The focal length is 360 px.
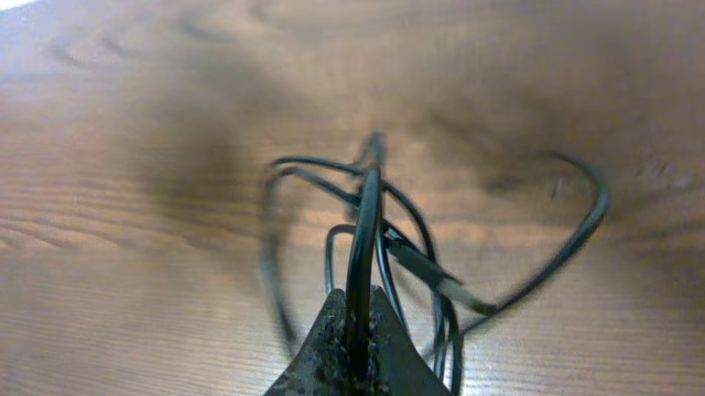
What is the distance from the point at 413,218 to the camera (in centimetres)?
27.6

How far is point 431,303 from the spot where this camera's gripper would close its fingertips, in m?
0.18

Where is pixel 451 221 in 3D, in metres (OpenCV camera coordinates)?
(0.076, 0.019, 0.268)

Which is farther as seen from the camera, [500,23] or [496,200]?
[500,23]

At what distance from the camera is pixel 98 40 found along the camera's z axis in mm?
438

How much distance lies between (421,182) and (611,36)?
0.573ft

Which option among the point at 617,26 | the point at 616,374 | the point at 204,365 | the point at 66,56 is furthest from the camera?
the point at 66,56

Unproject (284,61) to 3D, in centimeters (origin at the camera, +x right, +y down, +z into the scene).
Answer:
(-6.2, -13.1, 34.5)

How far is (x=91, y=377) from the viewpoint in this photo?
33.6 centimetres

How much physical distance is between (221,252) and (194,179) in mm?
80

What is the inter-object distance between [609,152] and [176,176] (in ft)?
1.21

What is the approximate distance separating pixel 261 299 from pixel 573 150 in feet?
0.88

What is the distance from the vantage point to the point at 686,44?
0.804 feet

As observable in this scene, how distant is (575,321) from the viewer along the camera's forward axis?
0.23 m

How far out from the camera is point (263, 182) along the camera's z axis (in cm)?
32.4

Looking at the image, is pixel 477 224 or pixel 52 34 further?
pixel 52 34

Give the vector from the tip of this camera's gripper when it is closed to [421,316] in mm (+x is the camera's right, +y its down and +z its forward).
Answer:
(53, 53, 167)

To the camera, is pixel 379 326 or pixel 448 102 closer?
pixel 379 326

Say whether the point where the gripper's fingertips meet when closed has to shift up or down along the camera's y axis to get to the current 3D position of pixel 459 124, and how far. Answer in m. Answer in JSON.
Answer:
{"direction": "up", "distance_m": 0.091}

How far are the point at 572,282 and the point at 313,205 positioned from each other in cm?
19.8

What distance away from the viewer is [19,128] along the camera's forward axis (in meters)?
0.45

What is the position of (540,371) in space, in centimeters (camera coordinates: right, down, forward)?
(12.5, 11.4, 23.1)

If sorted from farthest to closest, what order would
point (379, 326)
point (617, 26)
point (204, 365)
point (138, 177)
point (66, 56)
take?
point (66, 56) > point (138, 177) > point (204, 365) > point (617, 26) > point (379, 326)

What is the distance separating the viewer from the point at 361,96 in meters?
0.31

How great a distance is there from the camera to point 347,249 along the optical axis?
28.7cm

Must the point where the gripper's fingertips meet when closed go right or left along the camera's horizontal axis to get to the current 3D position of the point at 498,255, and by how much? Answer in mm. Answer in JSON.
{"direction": "right", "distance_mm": 106}

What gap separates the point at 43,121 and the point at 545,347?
22.75 inches
